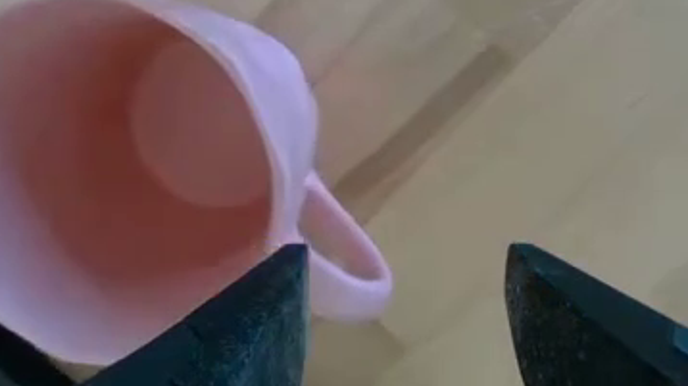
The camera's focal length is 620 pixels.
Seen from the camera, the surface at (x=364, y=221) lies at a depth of 9 inches.
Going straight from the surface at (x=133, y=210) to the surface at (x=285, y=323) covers 5 inches.
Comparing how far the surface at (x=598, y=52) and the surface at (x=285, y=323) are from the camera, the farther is the surface at (x=598, y=52).
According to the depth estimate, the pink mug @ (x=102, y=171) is 8 inches from the camera.
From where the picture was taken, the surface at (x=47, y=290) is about 6 inches away.
